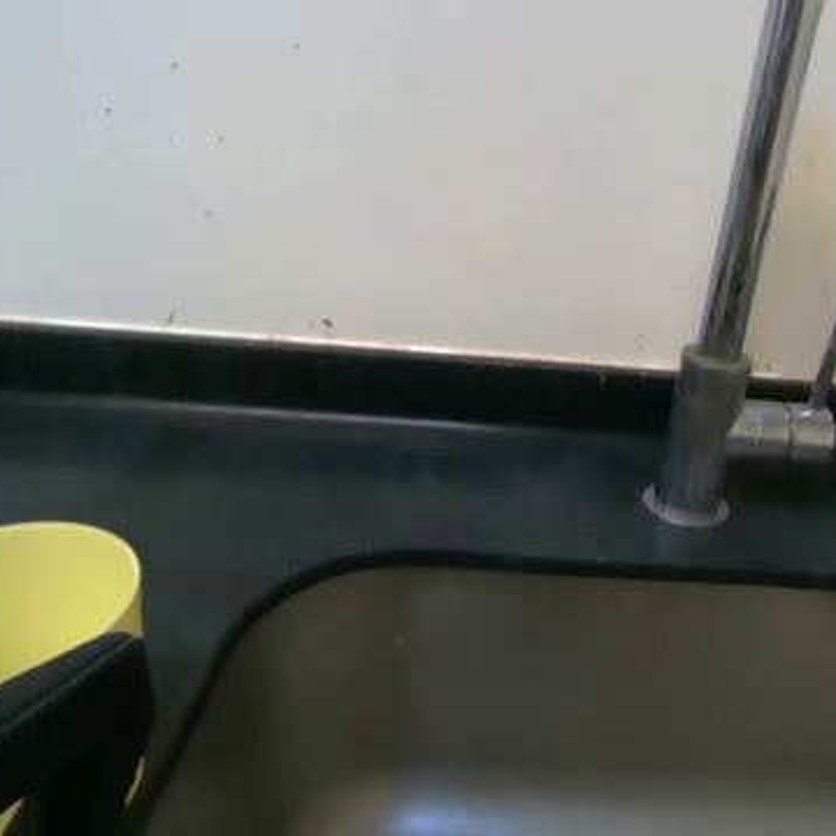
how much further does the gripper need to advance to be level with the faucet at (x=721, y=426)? 28.2 centimeters
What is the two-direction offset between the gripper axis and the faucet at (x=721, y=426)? right 10.0 centimeters, then down 11.2 centimeters
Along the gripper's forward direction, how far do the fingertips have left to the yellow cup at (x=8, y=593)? 12.3 centimeters
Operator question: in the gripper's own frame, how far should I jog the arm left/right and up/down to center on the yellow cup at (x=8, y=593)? left 17.3 centimeters, then down 9.2 centimeters
